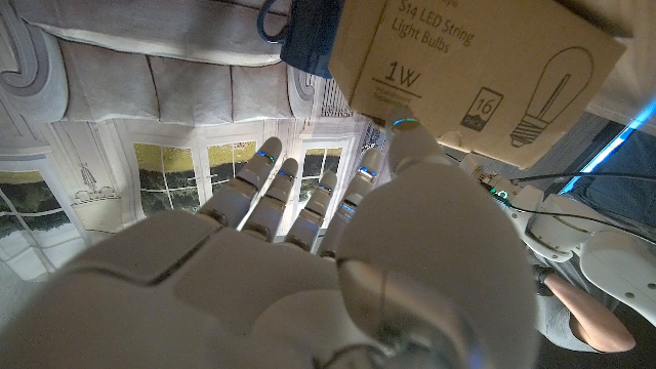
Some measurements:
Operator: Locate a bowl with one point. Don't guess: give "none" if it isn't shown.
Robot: none
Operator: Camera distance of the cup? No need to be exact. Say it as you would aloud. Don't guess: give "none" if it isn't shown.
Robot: twenty-nine centimetres
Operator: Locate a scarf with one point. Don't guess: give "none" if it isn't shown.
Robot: none
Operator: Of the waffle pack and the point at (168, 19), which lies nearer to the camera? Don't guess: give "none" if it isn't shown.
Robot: none
